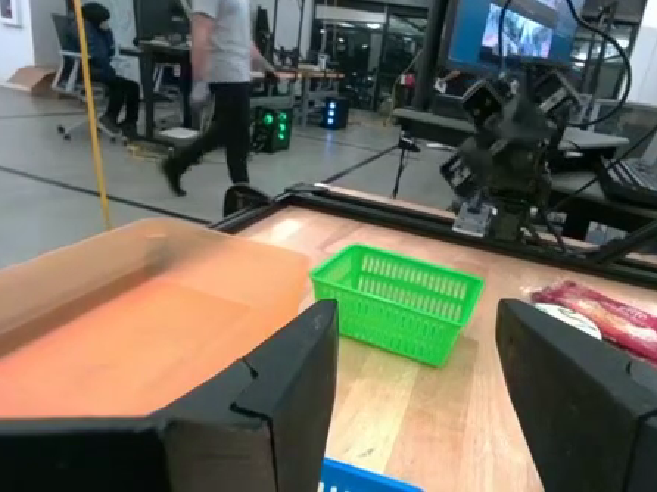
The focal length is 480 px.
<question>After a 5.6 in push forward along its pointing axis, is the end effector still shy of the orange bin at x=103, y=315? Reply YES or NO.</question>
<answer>YES</answer>
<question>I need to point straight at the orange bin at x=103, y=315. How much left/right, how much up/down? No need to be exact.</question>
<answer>10 in left, 6 in down</answer>
